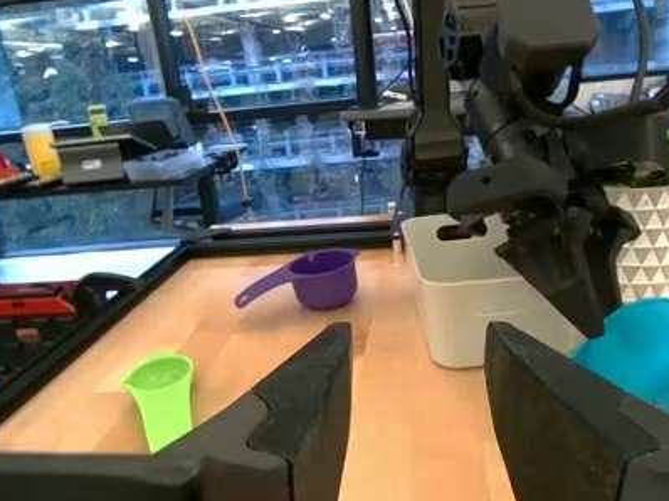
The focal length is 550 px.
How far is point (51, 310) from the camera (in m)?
2.154
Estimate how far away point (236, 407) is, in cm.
6.9
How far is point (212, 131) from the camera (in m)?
3.411
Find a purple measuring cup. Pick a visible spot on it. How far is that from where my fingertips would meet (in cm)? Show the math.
Where the fingertips would meet: pixel (416, 342), depth: about 11.0 cm
Purple measuring cup: pixel (321, 274), depth: about 57.6 cm
Forward = object depth - fingertip depth = 57.6 - 11.0 = 46.6 cm
Right of the fingertips: about -5.7 cm
Down from the fingertips: about 1.0 cm
Distance = sqrt(forward^2 + right^2 + down^2) = sqrt(46.6^2 + (-5.7)^2 + 1.0^2) = 47.0 cm
